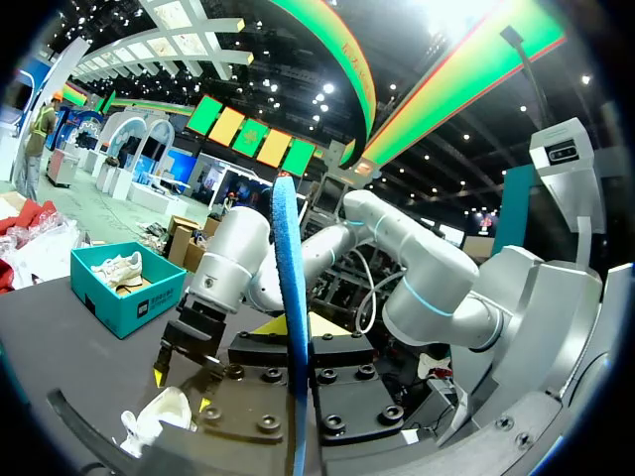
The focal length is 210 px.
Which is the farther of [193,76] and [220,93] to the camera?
[220,93]

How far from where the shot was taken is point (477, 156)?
14.207 feet

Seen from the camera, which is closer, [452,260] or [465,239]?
[452,260]

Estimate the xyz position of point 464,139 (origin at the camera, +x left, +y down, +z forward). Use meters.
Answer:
(-4.310, -2.672, 4.155)

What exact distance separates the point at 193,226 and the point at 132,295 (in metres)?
3.273

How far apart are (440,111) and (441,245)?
16.079 feet

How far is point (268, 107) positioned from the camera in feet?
21.001

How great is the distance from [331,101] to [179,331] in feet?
20.855

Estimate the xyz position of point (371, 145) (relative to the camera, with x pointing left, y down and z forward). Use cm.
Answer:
(-192.5, -278.7, 584.5)

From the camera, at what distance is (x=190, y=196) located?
629.5 cm

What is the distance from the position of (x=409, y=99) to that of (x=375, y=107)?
41.66 inches

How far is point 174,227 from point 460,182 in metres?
8.342

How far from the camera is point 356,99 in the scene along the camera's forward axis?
13.490 feet

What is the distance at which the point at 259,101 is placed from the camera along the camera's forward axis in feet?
20.131

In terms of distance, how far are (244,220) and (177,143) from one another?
27.506ft

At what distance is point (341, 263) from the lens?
7.651 ft

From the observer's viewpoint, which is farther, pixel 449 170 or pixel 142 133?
pixel 449 170

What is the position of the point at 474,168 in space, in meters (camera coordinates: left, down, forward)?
(-5.195, -2.126, 4.803)

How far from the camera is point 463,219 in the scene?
6481 millimetres

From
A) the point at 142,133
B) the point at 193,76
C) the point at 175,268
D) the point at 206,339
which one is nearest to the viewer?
the point at 206,339

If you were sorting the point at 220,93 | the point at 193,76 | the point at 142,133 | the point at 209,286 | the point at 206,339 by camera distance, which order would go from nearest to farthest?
the point at 206,339, the point at 209,286, the point at 142,133, the point at 193,76, the point at 220,93

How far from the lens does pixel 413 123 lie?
4203 millimetres

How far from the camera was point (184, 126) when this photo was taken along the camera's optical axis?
6.103 meters
